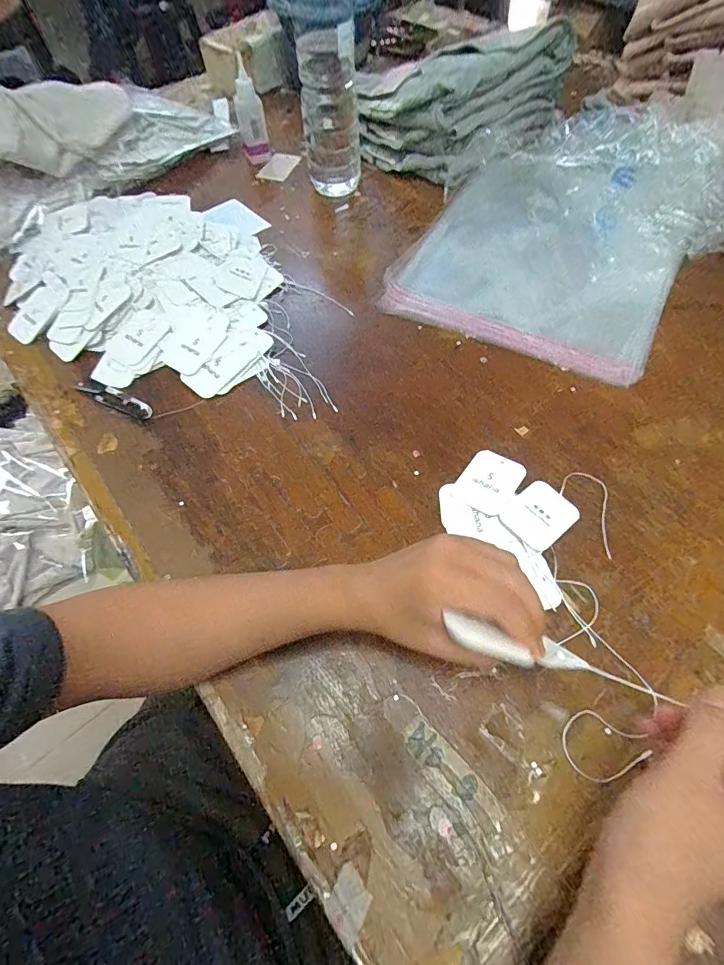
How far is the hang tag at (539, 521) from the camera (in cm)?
40.5
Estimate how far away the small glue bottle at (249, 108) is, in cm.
71.8
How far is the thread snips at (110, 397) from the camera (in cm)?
49.6
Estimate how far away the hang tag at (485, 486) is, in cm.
42.7
